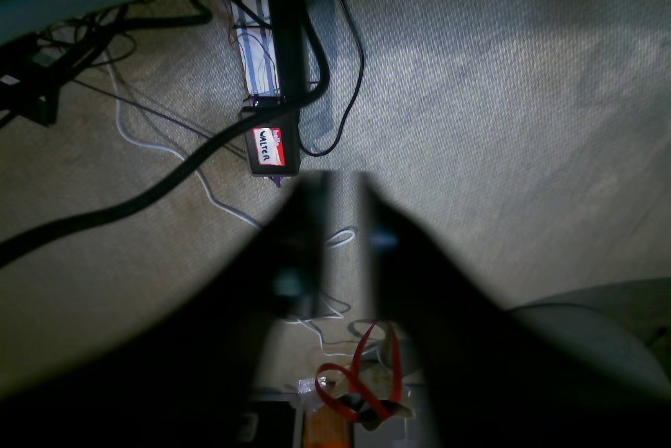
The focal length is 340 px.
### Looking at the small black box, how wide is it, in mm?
about 95 mm

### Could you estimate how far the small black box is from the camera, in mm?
about 606 mm

